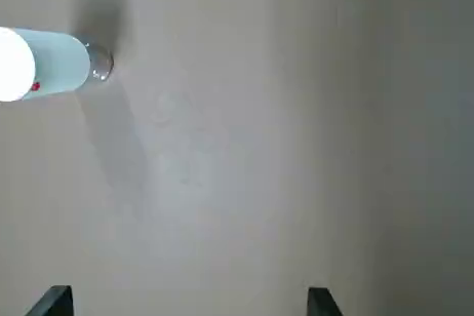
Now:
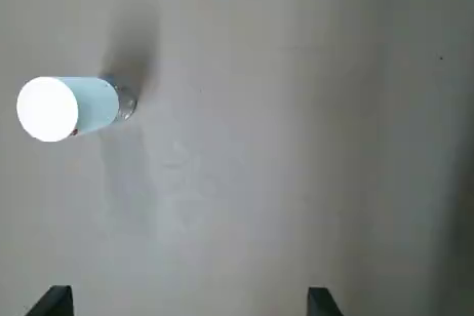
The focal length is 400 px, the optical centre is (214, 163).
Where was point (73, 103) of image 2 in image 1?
[29, 54]
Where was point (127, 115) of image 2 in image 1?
[104, 76]
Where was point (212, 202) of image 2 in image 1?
[208, 159]
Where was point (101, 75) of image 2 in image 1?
[69, 33]
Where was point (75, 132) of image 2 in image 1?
[36, 87]
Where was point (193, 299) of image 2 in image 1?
[200, 265]
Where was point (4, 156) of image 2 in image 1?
out of view
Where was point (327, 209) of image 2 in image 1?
[332, 152]
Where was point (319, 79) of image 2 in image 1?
[307, 8]
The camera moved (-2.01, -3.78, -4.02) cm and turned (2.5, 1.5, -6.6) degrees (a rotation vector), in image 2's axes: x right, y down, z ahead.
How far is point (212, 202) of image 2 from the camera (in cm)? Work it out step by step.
In image 1: (208, 159)
Lens distortion: small
With the camera's turn undone = (208, 159) rotated by (-2.5, -1.5, 6.6) degrees = (197, 175)
Shift in y = 175 - 202 = -27 px
Pixels from centre = 175 - 163 = 12 px
Depth = (focal length × move down - pixels from centre × move ahead) / shift = (400 × (-3.78) - 12 × (-4.02)) / (-27) = (-1512 - (-48.24)) / (-27) = -1463.76 / (-27) = 54.2 cm
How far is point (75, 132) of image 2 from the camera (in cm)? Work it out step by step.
In image 1: (36, 87)
Lens distortion: small
With the camera's turn undone = (36, 87) rotated by (-2.5, -1.5, 6.6) degrees = (34, 84)
Shift in y = 84 - 132 = -48 px
Pixels from centre = 84 - 163 = -79 px
Depth = (focal length × move down - pixels from centre × move ahead) / shift = (400 × (-3.78) - (-79) × (-4.02)) / (-48) = (-1512 - 317.58) / (-48) = -1829.58 / (-48) = 38.1 cm
